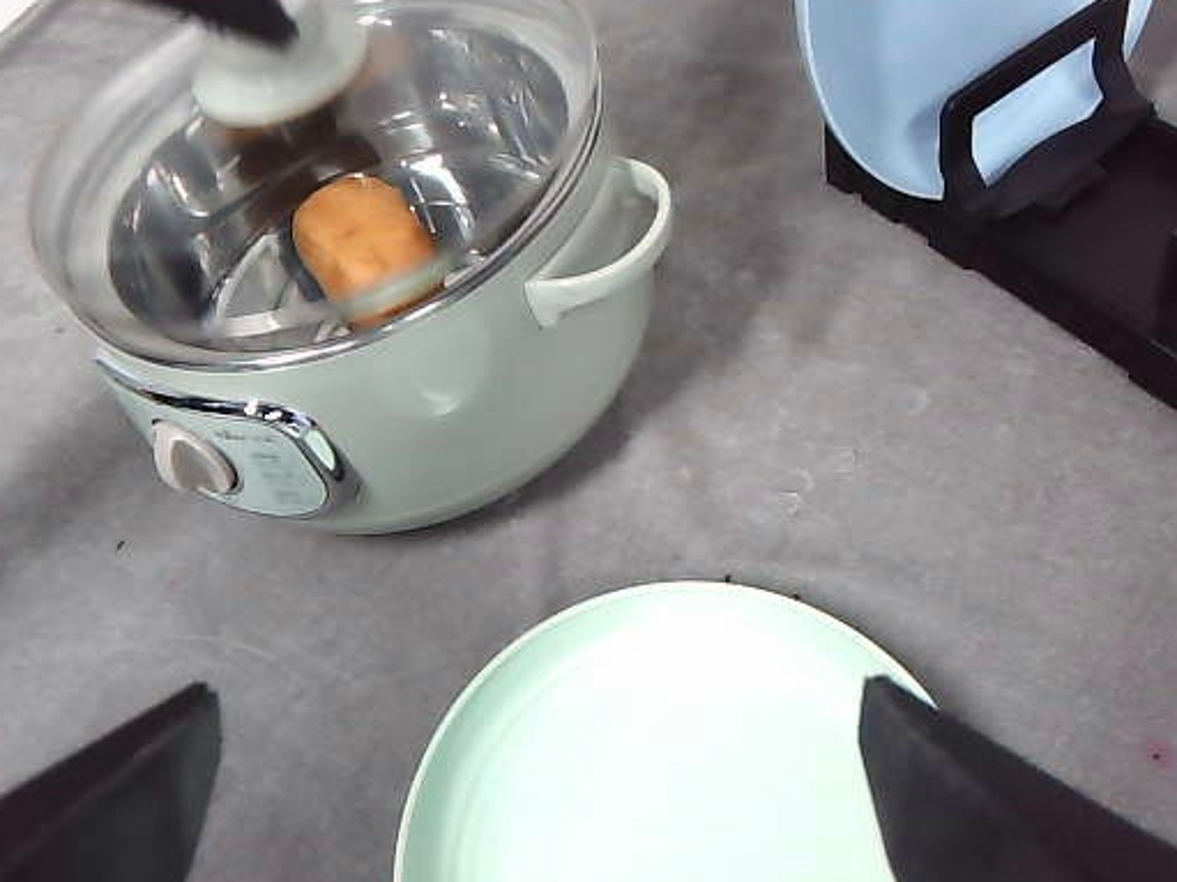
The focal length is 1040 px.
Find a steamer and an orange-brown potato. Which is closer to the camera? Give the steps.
Steamer: pixel (452, 413), depth ≈ 40.0 cm
Orange-brown potato: pixel (367, 242), depth ≈ 45.5 cm
Depths: 40.0 < 45.5
Closer to the camera: steamer
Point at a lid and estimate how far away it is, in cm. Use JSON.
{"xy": [452, 102], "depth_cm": 51.2}
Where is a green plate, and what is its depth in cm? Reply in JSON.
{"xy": [682, 839], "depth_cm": 36.7}
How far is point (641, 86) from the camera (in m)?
0.63
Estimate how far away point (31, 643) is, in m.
0.50
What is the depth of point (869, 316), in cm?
48.8
